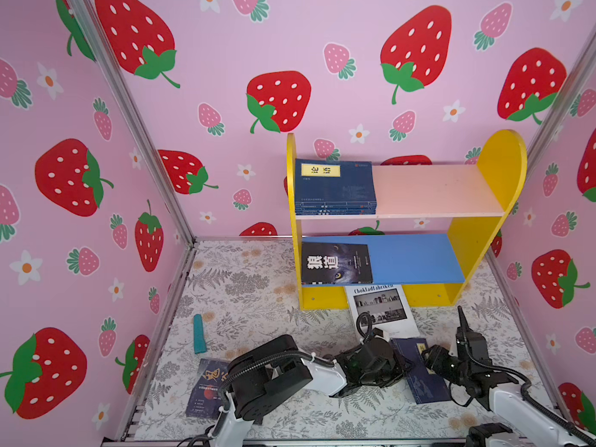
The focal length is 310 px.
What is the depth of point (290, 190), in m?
0.67
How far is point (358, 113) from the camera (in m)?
0.92
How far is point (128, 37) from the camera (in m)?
0.76
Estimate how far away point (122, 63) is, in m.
0.80
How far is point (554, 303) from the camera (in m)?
0.92
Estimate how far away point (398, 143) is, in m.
0.98
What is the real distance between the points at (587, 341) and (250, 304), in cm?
95.5
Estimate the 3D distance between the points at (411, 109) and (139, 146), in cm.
81.5
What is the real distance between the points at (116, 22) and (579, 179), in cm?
122.4
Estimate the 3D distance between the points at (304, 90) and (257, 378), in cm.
76.8
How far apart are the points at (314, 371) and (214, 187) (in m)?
0.81
